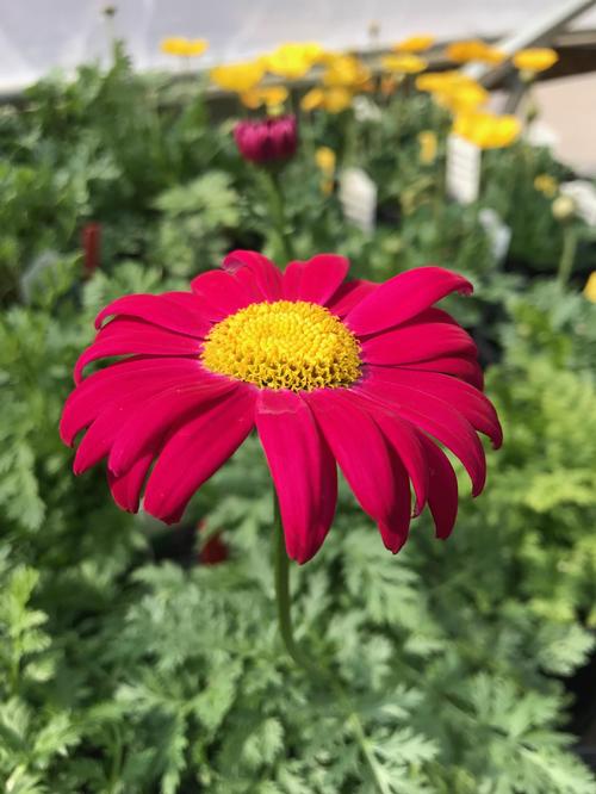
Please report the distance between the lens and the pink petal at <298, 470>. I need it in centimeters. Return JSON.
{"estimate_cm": 14.8}
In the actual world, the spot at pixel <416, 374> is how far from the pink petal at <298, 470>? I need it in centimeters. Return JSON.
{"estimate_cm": 3.0}
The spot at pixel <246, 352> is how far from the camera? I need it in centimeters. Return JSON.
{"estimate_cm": 16.5}
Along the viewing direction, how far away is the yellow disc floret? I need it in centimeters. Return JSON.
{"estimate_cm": 16.4}
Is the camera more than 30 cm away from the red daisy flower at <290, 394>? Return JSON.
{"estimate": false}
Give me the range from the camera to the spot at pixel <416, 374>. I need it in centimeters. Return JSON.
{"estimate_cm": 16.7}
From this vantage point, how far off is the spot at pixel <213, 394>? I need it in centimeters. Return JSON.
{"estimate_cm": 15.8}
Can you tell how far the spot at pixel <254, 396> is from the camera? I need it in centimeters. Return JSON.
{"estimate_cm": 16.0}
